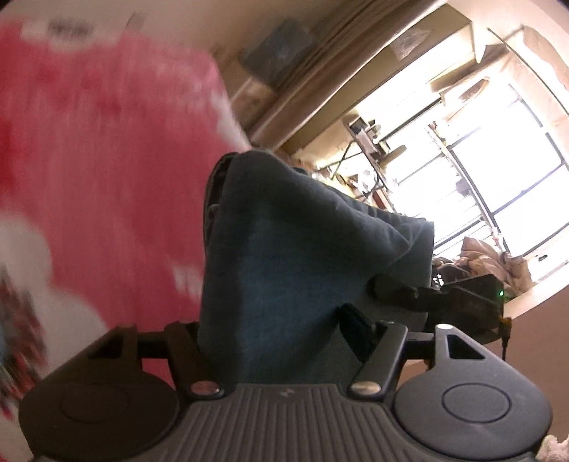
Roughly how far is the point at (222, 249) from the pink blanket @ (101, 160) in the actual scene?
Options: 2.1 inches | 3.6 inches | 6.1 inches | 10.5 inches

10.5 inches

What's the range from the camera to the pink blanket @ (101, 160)?
Options: 19.2 inches | 10.0 inches

10.0 inches

How much distance separates the camera from the point at (368, 119)?
Options: 137.7 inches | 290.3 inches | 65.3 inches | 612.1 inches

65.3 inches

